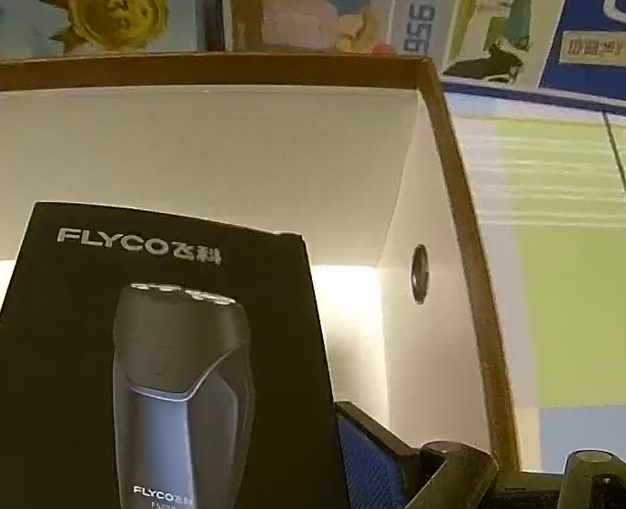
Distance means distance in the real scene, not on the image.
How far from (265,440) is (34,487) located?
42mm

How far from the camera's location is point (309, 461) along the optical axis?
0.120 m

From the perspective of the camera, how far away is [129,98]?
0.704 ft

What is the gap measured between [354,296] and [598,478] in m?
0.211

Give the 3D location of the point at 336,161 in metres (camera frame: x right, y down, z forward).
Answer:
(0.009, -0.033, 0.246)

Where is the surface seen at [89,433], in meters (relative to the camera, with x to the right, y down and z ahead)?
(-0.038, 0.032, 0.112)

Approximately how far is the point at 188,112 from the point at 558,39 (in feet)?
0.757

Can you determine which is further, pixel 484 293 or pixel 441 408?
pixel 441 408

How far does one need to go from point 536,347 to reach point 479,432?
14.4 cm

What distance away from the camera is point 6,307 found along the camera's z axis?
0.127 metres

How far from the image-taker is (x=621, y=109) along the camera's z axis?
0.384 meters

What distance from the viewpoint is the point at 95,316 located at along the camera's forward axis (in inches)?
5.19

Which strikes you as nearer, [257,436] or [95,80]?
[257,436]

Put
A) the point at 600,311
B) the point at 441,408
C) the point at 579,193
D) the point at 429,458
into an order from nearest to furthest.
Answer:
the point at 429,458
the point at 441,408
the point at 600,311
the point at 579,193

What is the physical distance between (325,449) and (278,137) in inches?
5.33

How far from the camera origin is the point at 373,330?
287 mm

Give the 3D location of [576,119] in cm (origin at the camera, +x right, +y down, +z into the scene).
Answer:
(16.1, -7.8, 38.1)

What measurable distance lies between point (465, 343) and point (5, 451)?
117 millimetres

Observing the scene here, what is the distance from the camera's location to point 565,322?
0.985ft

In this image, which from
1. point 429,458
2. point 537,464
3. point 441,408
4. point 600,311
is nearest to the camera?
point 429,458

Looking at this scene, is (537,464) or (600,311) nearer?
(537,464)

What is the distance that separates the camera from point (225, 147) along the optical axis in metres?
0.236

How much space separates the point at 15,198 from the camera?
0.824ft
